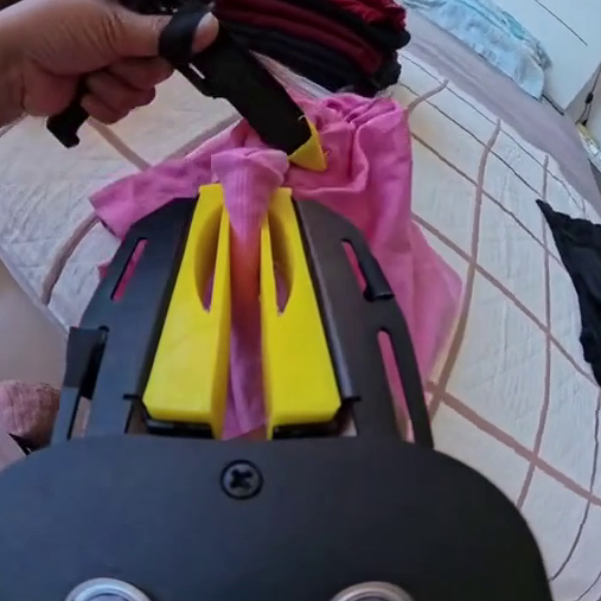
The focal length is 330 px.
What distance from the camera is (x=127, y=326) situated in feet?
0.23

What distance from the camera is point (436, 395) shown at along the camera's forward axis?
0.33 meters

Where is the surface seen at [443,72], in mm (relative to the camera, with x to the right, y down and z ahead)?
(457, -640, 789)

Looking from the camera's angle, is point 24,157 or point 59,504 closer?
point 59,504

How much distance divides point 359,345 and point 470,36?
1.84 meters

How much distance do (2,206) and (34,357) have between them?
23.15 inches

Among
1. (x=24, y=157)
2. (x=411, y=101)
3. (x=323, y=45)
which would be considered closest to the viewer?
(x=24, y=157)

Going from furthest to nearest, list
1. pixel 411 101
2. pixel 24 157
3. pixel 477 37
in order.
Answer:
pixel 477 37 > pixel 411 101 > pixel 24 157

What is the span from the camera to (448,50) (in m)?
0.97

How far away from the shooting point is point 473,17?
3.689 feet

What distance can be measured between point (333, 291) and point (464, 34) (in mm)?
1818

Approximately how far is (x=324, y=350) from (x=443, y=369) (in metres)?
0.32

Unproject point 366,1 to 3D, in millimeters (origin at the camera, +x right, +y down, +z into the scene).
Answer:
(106, -381, 318)

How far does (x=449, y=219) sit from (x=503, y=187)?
25.4 centimetres

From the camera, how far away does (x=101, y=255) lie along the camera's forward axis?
26.2cm

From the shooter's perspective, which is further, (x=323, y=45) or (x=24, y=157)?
(x=323, y=45)

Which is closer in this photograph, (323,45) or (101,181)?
(101,181)

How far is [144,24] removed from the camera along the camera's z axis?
0.349 feet

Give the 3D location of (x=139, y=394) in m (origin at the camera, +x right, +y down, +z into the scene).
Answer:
(-0.032, 0.021, 0.063)

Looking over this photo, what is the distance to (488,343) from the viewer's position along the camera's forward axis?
1.277 feet

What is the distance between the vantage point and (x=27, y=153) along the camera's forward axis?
25.4 cm

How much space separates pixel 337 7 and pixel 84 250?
1.426ft

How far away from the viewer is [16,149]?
0.25 meters
